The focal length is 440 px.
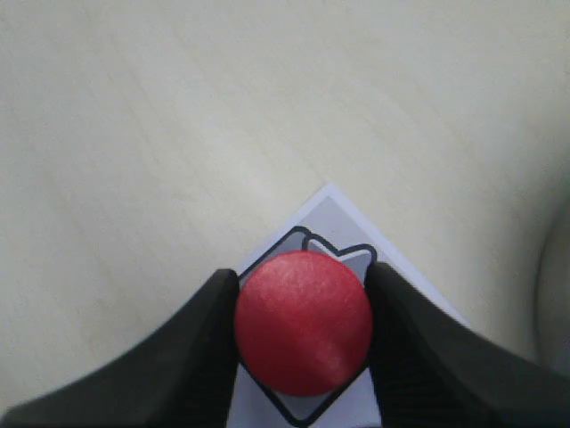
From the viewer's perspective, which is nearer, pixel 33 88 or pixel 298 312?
pixel 298 312

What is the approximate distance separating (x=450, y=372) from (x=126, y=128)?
0.15 meters

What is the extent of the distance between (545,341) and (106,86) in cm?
18.7

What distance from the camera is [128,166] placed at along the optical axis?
0.563 feet

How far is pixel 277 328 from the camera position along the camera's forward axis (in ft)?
0.34

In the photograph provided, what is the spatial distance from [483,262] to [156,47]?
15.5cm

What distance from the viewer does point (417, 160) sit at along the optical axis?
17.3cm

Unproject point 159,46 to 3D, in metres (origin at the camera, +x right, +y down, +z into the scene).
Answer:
(-0.052, -0.063, 0.185)

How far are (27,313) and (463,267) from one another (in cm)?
15.8

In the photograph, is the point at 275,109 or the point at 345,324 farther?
the point at 275,109

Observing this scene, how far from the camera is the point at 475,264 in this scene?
0.16m

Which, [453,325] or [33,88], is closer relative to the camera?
[453,325]

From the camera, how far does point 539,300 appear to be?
0.502 ft

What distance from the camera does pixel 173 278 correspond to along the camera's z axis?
0.529ft

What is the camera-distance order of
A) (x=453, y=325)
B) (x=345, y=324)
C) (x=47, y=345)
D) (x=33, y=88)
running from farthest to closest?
1. (x=33, y=88)
2. (x=47, y=345)
3. (x=345, y=324)
4. (x=453, y=325)

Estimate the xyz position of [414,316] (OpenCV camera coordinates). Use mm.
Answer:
(25, 23, 85)

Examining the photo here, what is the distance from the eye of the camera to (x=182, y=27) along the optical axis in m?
0.19

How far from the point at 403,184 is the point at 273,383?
3.80 inches

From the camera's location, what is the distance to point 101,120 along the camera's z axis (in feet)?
0.58

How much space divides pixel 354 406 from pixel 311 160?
8.9cm

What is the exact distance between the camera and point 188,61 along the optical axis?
183mm

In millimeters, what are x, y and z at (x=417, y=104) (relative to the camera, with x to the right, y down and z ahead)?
(54, -38, 180)

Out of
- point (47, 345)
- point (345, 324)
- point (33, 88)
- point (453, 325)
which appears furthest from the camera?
point (33, 88)
